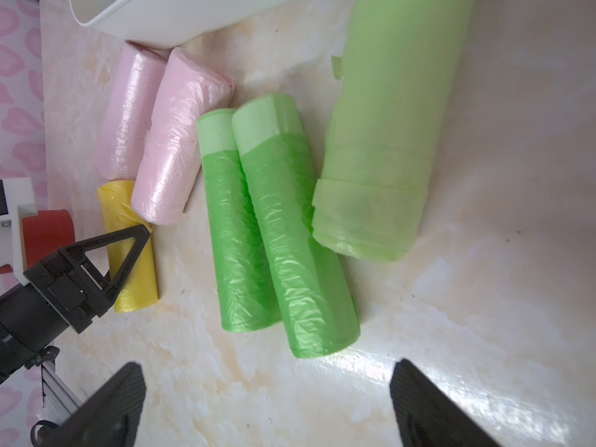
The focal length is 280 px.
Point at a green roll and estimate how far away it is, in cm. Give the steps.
Position in the image: (320, 318)
Opposite edges: (260, 98), (329, 353)
Span in the image = sqrt((329 - 260)^2 + (353 - 98)^2) = 264 px
Physical span ≈ 14.4 cm
Distance from the camera = focal length * physical span / span in the image = 280 * 14.4 / 264 = 15.3 cm
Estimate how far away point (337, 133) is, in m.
0.140
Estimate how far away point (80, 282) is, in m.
0.243
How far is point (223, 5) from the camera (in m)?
0.196
